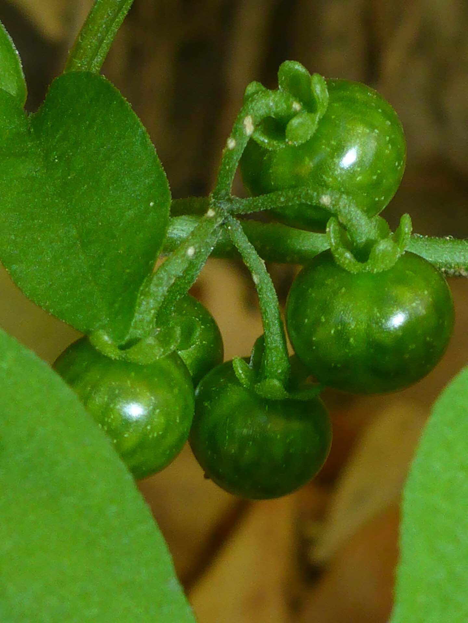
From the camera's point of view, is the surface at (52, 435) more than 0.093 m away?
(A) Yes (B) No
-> (B) No
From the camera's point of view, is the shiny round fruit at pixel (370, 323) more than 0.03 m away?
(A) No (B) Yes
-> (B) Yes
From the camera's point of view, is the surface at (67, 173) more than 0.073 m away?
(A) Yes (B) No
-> (B) No
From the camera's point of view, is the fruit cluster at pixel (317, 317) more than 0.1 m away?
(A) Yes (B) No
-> (B) No
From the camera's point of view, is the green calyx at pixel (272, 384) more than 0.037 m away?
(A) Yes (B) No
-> (A) Yes
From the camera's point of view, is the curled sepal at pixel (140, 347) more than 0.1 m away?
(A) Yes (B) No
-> (B) No
